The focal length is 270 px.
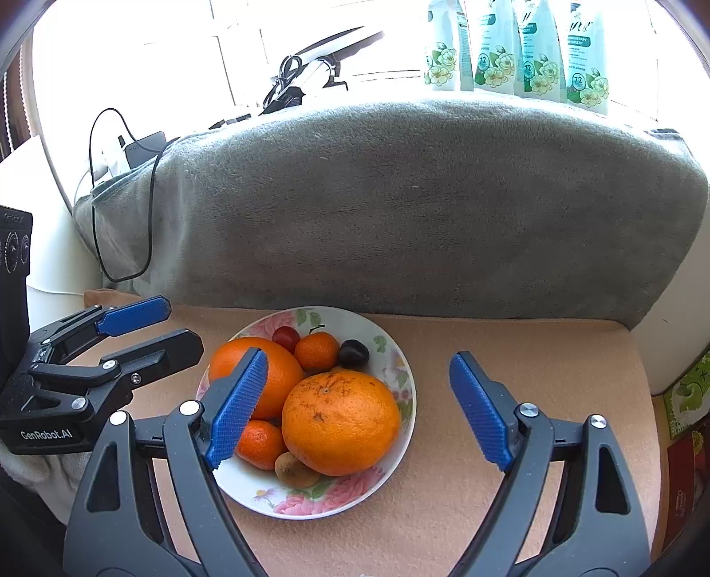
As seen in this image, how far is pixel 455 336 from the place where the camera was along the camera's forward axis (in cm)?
21.9

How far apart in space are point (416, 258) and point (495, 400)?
12.6 centimetres

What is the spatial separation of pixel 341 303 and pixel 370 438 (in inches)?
5.28

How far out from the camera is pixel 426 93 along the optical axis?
0.436ft

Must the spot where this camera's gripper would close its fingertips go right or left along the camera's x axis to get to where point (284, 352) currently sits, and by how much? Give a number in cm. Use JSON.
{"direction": "left", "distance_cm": 5.3}

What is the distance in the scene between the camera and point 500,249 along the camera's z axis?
166 mm

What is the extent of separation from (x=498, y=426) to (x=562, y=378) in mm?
170

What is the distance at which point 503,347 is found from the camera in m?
0.202

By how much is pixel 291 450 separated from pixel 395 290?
0.141 meters

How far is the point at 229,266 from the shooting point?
0.717 ft

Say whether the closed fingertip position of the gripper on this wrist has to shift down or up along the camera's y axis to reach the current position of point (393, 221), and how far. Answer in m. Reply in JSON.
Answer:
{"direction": "up", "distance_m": 0.073}

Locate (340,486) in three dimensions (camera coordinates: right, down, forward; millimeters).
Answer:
(-10, 132, 138)

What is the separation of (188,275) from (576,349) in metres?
0.372

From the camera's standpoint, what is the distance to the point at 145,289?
12.42 inches

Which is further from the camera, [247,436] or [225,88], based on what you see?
[225,88]

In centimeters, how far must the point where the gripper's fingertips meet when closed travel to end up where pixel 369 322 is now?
9.1

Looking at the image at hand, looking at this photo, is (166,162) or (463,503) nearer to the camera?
(463,503)

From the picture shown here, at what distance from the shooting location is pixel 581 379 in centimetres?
16.1

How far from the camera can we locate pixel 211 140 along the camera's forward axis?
166mm

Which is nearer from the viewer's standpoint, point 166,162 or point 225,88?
point 166,162

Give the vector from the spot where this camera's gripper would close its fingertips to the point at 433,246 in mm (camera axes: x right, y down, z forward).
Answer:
(50, -59, 49)

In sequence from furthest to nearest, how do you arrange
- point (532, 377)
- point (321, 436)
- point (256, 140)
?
point (532, 377), point (256, 140), point (321, 436)

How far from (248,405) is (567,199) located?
0.200 m

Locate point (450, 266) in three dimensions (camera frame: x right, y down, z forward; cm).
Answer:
(6.7, -1.0, 18.7)

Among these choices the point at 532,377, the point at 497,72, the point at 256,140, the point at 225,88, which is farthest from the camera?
the point at 225,88

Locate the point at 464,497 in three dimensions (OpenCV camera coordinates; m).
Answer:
(0.073, 0.147, 0.130)

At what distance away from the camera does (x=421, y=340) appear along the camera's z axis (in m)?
0.224
